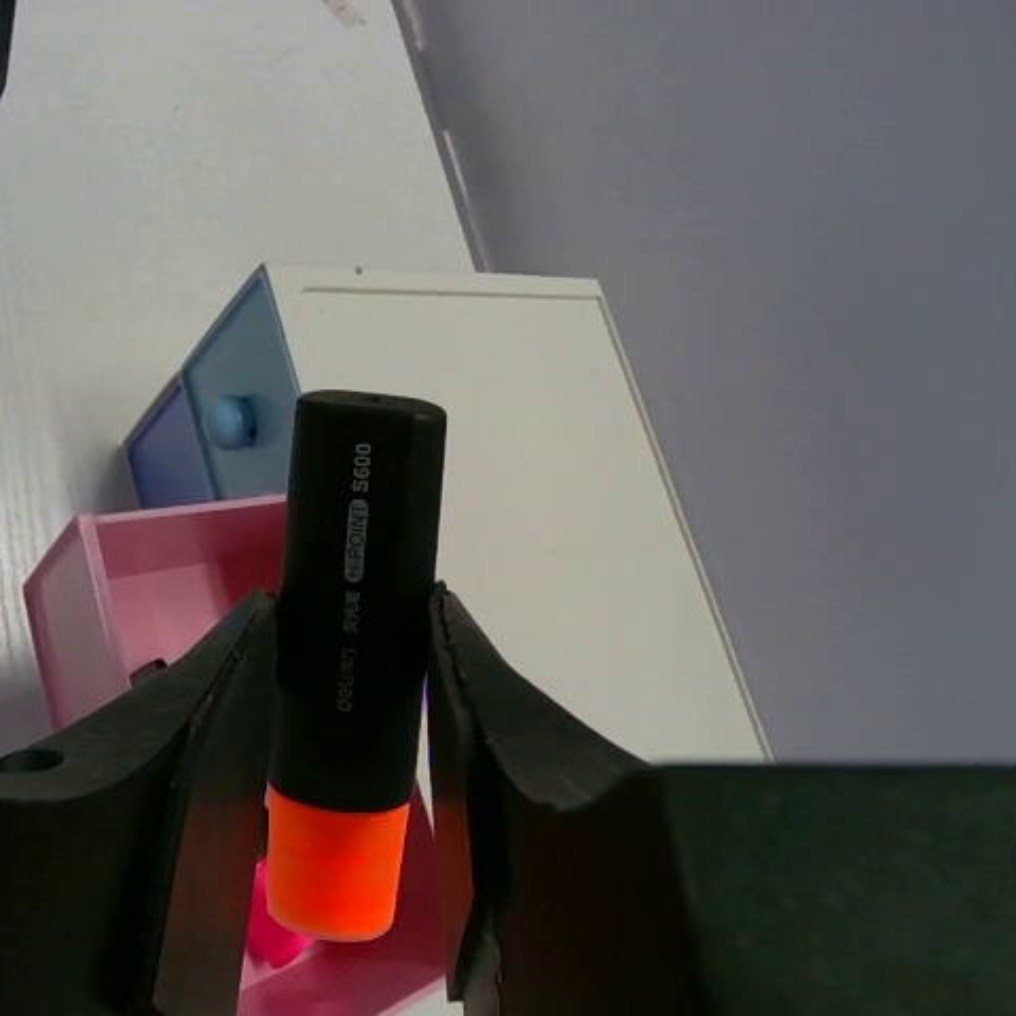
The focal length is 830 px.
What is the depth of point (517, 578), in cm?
29.1
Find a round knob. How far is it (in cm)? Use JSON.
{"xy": [229, 422], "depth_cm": 28.4}
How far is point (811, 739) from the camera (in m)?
0.452
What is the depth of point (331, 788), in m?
0.136
